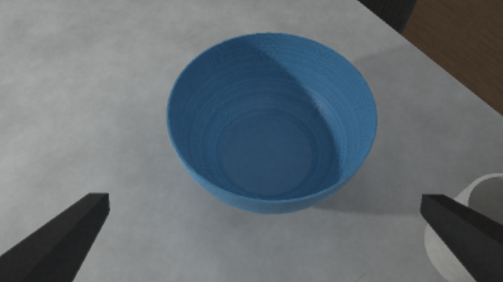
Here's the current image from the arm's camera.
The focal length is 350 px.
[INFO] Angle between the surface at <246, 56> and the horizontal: 80 degrees
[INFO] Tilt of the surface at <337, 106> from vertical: 25 degrees
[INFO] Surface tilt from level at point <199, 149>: 55 degrees
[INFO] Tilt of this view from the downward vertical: 30 degrees
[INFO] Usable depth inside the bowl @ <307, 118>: 8.7 cm
